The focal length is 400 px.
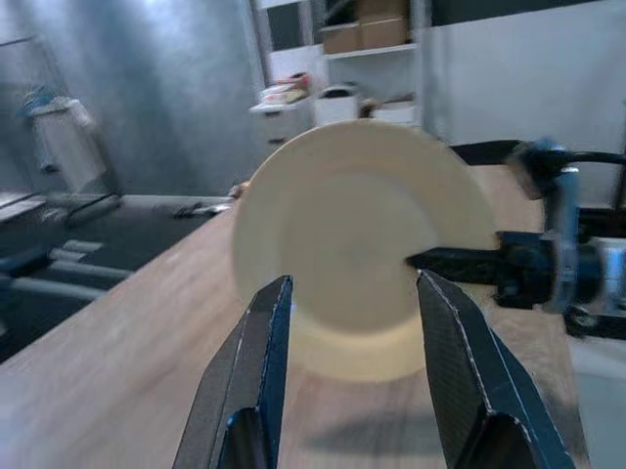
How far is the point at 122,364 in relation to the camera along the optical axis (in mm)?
486

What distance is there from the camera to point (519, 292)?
0.951 ft

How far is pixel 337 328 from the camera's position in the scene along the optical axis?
0.329 metres

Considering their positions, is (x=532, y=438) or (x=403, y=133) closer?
(x=532, y=438)

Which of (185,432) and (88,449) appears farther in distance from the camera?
(88,449)

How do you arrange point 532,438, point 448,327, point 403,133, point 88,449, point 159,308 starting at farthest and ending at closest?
1. point 159,308
2. point 88,449
3. point 403,133
4. point 448,327
5. point 532,438

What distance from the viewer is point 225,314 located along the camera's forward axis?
543 millimetres

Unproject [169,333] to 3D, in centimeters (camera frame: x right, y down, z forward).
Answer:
(-19.6, 13.5, 52.7)

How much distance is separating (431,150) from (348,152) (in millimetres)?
61

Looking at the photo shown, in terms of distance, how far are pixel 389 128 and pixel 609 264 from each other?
179 millimetres

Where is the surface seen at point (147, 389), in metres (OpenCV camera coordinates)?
(-0.190, 0.176, 0.441)

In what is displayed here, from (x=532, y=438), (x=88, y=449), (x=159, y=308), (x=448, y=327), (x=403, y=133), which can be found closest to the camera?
(x=532, y=438)

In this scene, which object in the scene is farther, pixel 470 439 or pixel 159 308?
pixel 159 308

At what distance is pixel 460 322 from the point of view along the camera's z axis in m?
0.080

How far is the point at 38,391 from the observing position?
469mm

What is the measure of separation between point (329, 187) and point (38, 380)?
45.5 centimetres

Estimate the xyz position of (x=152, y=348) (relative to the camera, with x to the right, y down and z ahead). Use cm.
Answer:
(-21.1, 14.8, 50.4)

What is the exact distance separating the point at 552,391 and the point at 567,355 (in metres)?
0.054

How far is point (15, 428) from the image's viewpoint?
42.4 cm

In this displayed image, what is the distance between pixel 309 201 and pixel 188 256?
19.11 inches

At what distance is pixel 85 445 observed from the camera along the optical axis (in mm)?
390

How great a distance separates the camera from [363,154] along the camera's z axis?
301 mm

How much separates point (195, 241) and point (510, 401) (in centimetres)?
76.2
